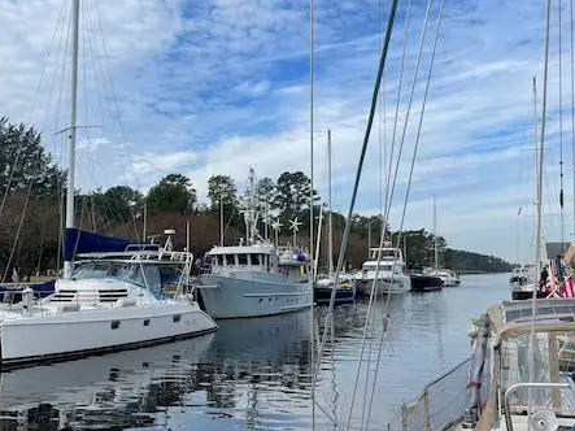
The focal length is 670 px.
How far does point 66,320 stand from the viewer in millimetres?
19458

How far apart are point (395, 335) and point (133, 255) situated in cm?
1246

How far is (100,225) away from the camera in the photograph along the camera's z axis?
4835cm

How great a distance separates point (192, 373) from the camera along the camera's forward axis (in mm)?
18488

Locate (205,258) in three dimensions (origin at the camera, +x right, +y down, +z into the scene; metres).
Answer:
(-5.13, 2.72, 42.02)

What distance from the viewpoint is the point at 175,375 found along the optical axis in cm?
1791

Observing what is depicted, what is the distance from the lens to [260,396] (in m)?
15.5

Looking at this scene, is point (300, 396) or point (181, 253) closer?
point (300, 396)

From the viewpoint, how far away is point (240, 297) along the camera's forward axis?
36309 mm

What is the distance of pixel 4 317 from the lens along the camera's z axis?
18392 millimetres

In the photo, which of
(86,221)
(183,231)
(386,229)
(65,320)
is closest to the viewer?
(386,229)

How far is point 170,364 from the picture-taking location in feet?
65.1

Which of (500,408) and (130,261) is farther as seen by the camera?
(130,261)

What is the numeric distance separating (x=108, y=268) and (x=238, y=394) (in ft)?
32.7

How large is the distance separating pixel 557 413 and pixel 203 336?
21.9 m

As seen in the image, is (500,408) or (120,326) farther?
(120,326)

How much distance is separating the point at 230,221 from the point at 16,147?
2344 cm

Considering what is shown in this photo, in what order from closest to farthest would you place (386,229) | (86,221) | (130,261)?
(386,229) → (130,261) → (86,221)

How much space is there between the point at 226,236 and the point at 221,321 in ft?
109

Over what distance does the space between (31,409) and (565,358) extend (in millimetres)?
9994

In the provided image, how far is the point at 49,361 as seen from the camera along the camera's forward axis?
18.8 metres

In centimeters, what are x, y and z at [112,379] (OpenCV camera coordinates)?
(-442, 414, 1689)

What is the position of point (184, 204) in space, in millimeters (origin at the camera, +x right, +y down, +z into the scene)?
(-12041, -1292, 78538)
